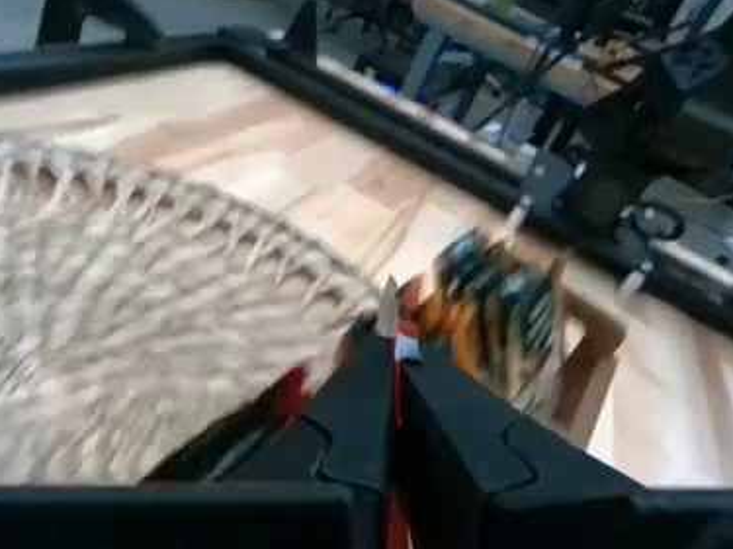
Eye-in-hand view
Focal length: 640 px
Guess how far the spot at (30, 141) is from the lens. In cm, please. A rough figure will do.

33 centimetres or so.

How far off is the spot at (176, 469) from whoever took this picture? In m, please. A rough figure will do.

About 0.13 metres.

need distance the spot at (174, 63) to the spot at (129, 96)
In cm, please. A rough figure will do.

The distance is about 9 centimetres.

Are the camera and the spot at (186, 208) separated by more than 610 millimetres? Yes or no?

No

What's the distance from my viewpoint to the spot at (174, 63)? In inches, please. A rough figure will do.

It's roughly 20 inches from the lens.

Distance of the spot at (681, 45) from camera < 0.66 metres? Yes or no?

Yes

